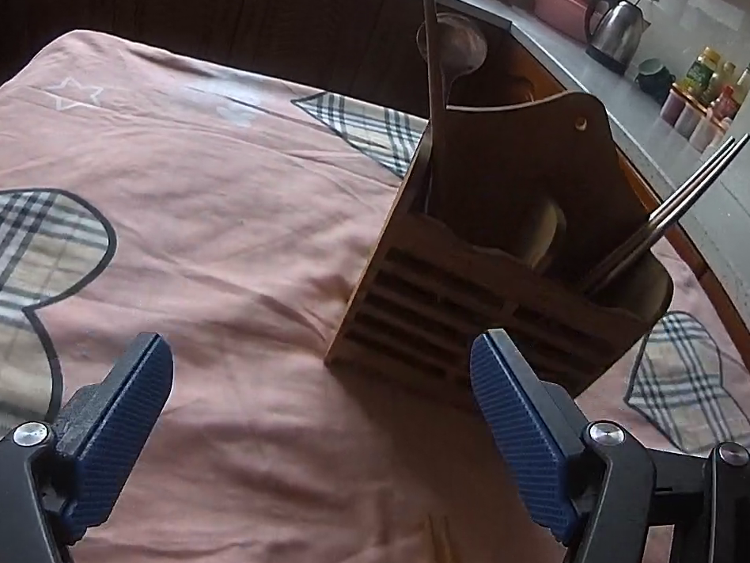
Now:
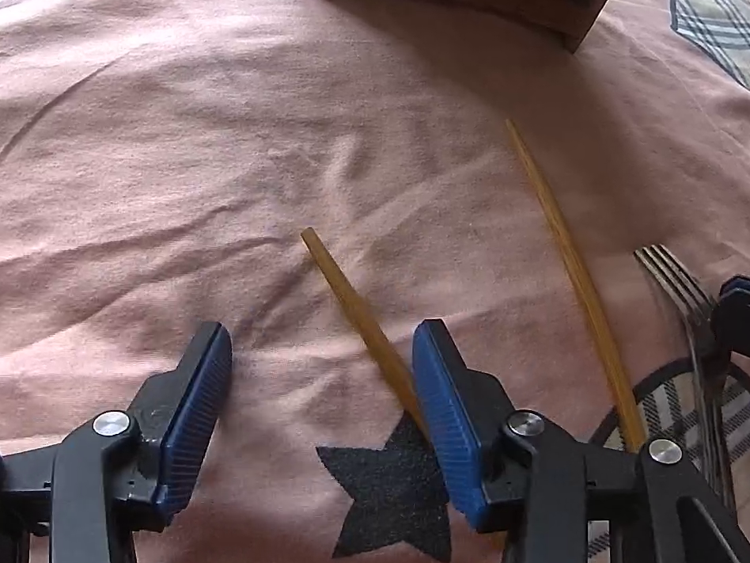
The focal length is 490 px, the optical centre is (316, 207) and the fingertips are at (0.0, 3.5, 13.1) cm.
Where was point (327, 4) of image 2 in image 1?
[340, 388]
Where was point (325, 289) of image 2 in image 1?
out of view
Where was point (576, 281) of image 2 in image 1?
out of view
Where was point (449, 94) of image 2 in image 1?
[407, 483]
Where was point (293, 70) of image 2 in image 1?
[303, 449]
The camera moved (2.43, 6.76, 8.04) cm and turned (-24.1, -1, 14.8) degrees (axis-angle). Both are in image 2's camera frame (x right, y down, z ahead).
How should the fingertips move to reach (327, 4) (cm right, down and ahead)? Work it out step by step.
Same point in image 1: (340, 388)
Lens distortion: too large to triangulate
Depth ≈ 20.0 cm
Right of the camera ≈ 0.5 cm
Down from the camera ≈ -8.8 cm
From the fingertips = (right, down, depth) − fingertips = (0.5, -8.8, 20.0) − (0.0, 3.5, 13.1) = (0.5, -12.3, 6.9) cm
Between the fingers? no
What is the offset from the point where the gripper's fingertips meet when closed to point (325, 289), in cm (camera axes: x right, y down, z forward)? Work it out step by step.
Same point in image 1: out of view, so can't triangulate
Depth ≈ 13.4 cm
Right of the camera = (x − centre x) × depth / focal length = (325 − 316) × 13.4 / 490 = 0.2 cm
Down from the camera = (y − centre y) × depth / focal length = (289 − 207) × 13.4 / 490 = 2.2 cm
From the fingertips = (right, down, depth) − fingertips = (0.2, 2.2, 13.4) − (0.0, 3.5, 13.1) = (0.2, -1.3, 0.3) cm
Between the fingers? maybe
